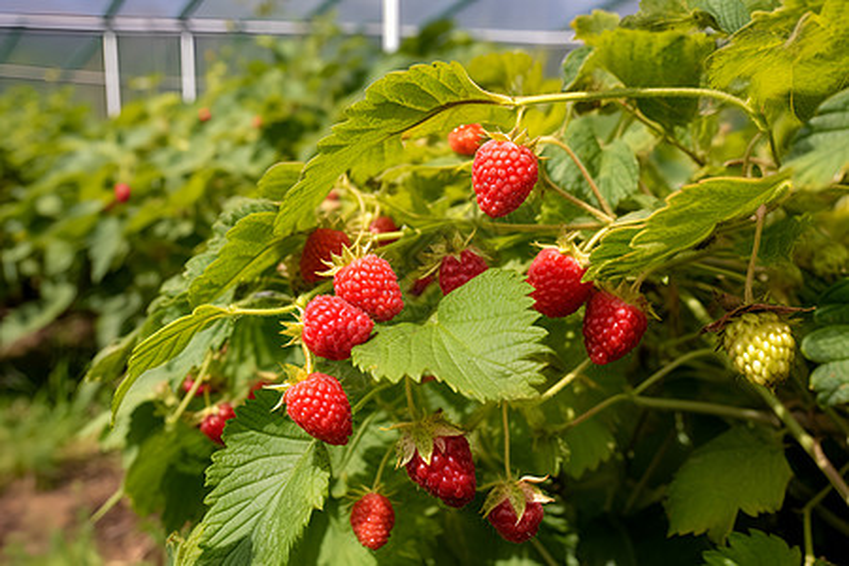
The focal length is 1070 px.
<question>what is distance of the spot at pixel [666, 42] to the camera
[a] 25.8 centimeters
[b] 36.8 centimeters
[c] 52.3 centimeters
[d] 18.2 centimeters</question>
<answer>b</answer>
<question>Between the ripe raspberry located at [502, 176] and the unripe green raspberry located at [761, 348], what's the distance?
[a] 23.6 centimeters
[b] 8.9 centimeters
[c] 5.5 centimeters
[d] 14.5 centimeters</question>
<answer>b</answer>
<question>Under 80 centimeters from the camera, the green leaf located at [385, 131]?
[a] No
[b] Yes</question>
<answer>b</answer>
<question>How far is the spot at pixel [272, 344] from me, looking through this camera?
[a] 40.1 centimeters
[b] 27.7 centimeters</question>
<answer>a</answer>
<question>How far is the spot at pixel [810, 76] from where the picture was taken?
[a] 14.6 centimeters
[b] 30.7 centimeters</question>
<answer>b</answer>
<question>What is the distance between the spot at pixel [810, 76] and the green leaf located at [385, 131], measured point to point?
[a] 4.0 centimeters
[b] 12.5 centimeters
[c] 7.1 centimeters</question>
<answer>b</answer>
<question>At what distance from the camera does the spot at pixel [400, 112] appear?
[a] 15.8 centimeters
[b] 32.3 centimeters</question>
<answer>b</answer>
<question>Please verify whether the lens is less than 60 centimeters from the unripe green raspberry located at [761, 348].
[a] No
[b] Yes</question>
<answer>b</answer>
